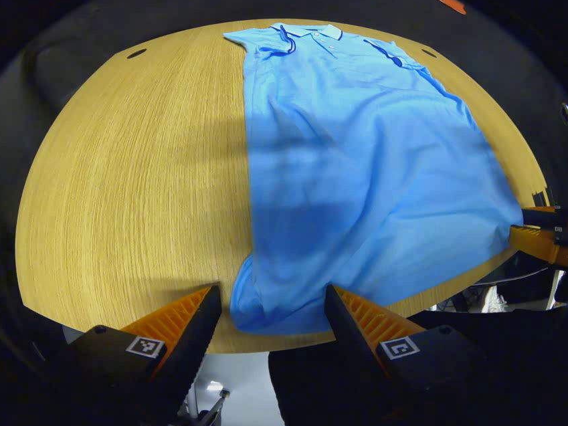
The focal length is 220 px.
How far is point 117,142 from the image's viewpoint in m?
0.174

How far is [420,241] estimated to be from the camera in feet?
0.528

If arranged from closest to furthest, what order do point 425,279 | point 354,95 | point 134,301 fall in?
point 134,301 < point 425,279 < point 354,95

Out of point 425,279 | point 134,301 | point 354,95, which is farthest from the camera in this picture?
point 354,95

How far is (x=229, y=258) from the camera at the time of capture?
150 millimetres

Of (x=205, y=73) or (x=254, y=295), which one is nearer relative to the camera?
(x=254, y=295)

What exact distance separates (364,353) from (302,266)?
8.6cm

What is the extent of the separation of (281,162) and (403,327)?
6.28 inches

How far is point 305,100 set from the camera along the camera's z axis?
19.8 cm

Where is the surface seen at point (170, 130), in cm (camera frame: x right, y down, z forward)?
(-11.5, -9.6, 18.2)

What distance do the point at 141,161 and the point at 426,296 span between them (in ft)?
1.018

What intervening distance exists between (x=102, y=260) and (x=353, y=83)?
35.7 cm

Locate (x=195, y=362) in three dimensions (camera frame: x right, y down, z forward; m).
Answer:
(-0.045, 0.089, 0.079)

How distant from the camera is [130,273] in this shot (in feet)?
0.449

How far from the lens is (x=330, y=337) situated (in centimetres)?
14.0

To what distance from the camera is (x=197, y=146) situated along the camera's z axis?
0.580 feet

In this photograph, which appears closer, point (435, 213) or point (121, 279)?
point (121, 279)

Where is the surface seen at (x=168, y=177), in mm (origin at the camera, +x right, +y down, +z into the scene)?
(-101, -35, 165)

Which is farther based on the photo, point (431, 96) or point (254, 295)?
point (431, 96)

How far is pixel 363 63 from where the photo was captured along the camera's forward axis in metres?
0.250

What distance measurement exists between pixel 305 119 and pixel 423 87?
0.262m

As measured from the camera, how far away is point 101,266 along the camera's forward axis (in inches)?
5.27

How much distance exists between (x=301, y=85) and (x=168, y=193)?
7.72 inches
